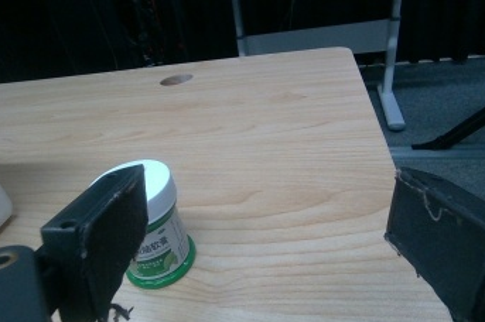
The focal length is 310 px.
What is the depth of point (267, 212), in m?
0.191
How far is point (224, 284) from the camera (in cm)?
15.3
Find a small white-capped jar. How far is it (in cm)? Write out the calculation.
Position in the image: (156, 236)
Edge pixels: (147, 160), (164, 285)
Span in pixels = sqrt((164 - 147)^2 + (285 - 160)^2) = 126 px
Physical span: about 6.4 cm
Distance = focal length * physical span / span in pixels = 310 * 6.4 / 126 = 15.7 cm
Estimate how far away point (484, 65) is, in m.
1.917
